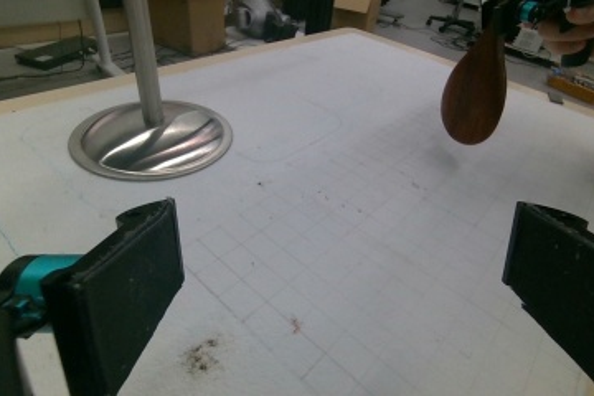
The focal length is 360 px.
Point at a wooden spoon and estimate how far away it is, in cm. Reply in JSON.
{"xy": [472, 101], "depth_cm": 33.8}
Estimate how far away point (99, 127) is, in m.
0.343
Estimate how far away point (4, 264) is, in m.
0.223
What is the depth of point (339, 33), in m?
0.730
